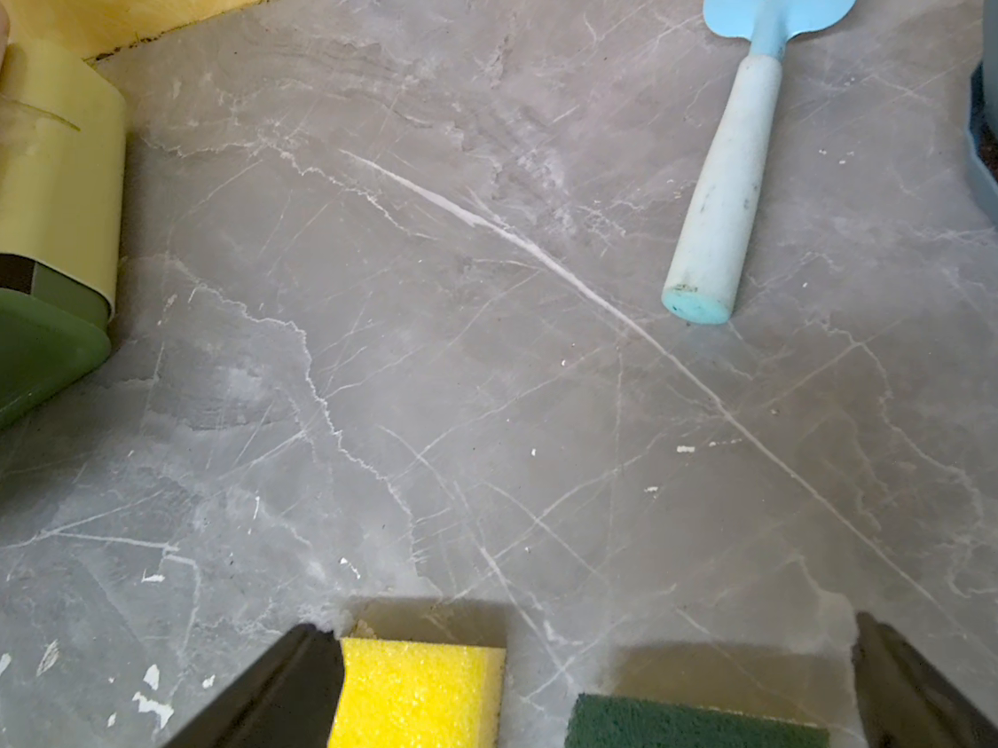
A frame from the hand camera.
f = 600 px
left shift needed to align gripper with the blue garden fork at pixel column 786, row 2?
no
As viewed from the wrist camera, by how much is the blue garden fork above or below the gripper's line? A rough figure will do.
up: 9 cm
How far ahead of your fingertips is the blue garden fork, counting only the way the gripper faces? A rough figure will do.
about 21 cm
